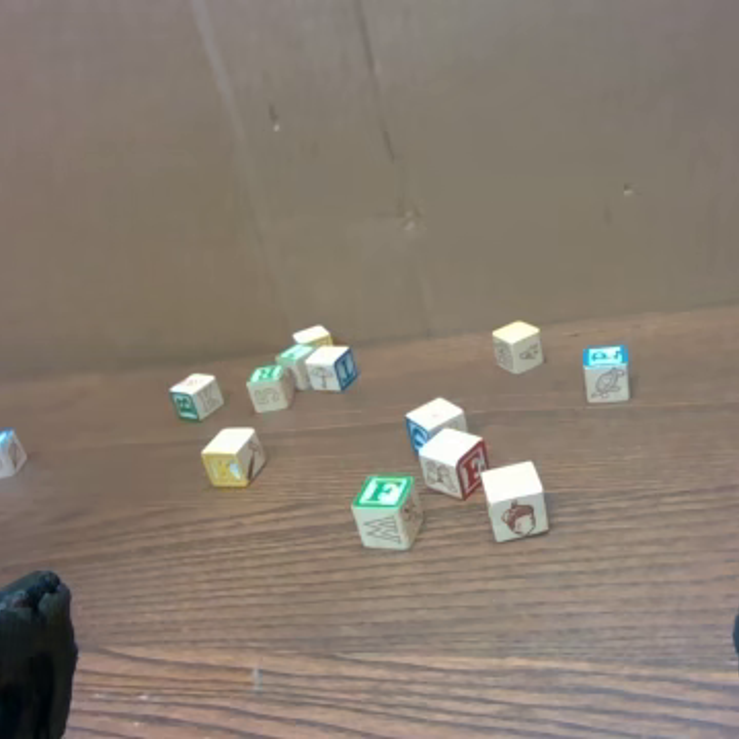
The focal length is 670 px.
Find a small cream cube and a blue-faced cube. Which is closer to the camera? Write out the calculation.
Small cream cube: at (516, 339), depth ~ 54.1 cm
Blue-faced cube: at (602, 358), depth ~ 47.9 cm
Depths: 47.9 < 54.1
Closer to the camera: blue-faced cube
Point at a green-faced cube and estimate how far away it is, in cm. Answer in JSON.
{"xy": [269, 380], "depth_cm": 57.0}
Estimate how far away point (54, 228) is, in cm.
71.0
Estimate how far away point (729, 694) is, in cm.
26.7
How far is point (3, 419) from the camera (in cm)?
69.0
